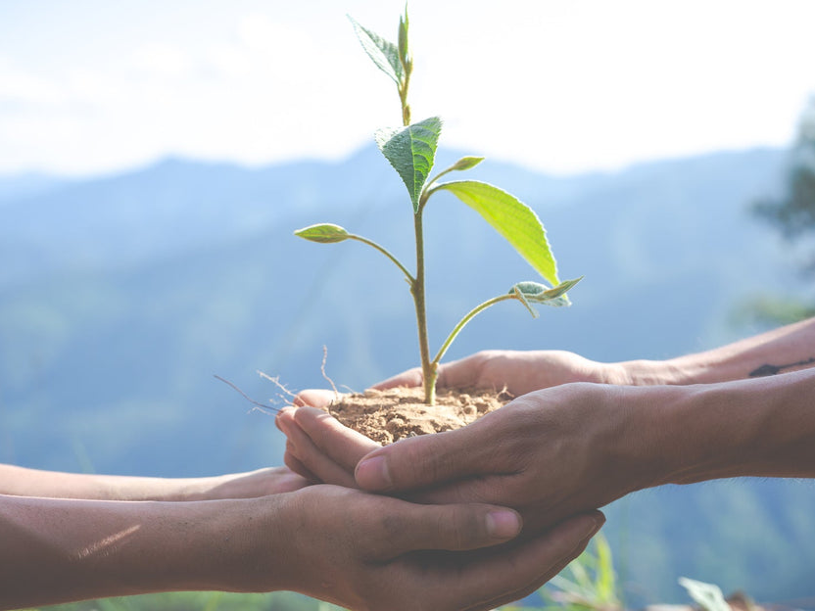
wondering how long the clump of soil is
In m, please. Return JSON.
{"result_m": 0.084}
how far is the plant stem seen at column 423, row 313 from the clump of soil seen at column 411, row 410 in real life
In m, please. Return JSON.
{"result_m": 0.047}
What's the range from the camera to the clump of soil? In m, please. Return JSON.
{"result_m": 0.366}
